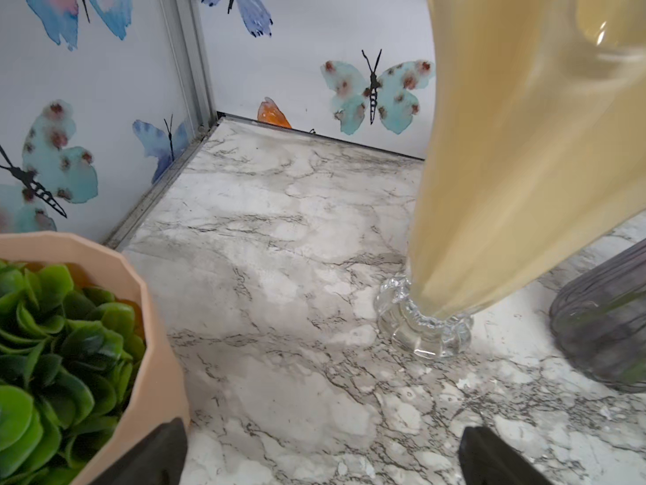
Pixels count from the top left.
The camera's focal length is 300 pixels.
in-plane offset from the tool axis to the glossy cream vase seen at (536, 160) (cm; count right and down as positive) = [+7.6, -7.3]
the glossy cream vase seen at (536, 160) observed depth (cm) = 10.5
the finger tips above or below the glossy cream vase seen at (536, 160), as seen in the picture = below
